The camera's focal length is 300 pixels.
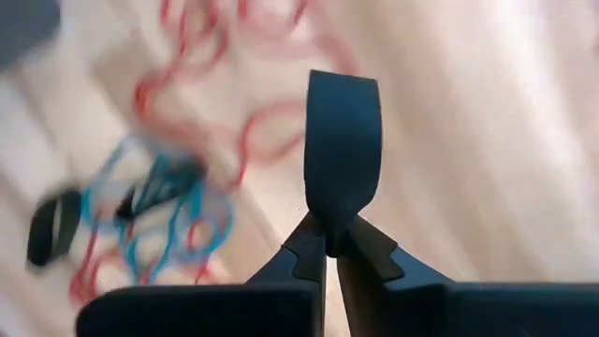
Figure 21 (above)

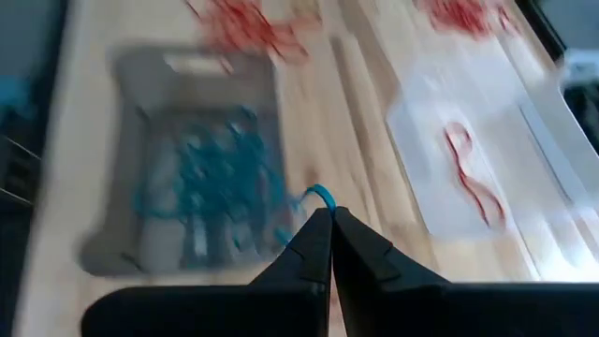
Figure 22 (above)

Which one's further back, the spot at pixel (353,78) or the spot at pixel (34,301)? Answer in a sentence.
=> Looking at the spot at pixel (353,78) and the spot at pixel (34,301), the one further back is the spot at pixel (353,78).
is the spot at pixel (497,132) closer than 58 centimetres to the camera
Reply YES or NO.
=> YES.
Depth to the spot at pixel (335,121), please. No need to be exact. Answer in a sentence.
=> The spot at pixel (335,121) appears at a camera distance of 37 centimetres.
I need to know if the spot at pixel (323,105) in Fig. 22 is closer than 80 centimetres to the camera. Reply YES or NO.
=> YES.
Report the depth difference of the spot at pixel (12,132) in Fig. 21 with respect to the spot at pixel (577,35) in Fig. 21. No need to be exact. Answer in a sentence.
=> From the camera, the spot at pixel (12,132) in Fig. 21 is more distant than the spot at pixel (577,35) in Fig. 21 by 3 centimetres.
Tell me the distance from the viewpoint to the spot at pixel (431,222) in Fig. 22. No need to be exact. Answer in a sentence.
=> The spot at pixel (431,222) in Fig. 22 lies at roughly 34 centimetres from the camera.
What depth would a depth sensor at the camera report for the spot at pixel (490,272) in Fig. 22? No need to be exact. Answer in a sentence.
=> The spot at pixel (490,272) in Fig. 22 is at a depth of 33 centimetres.
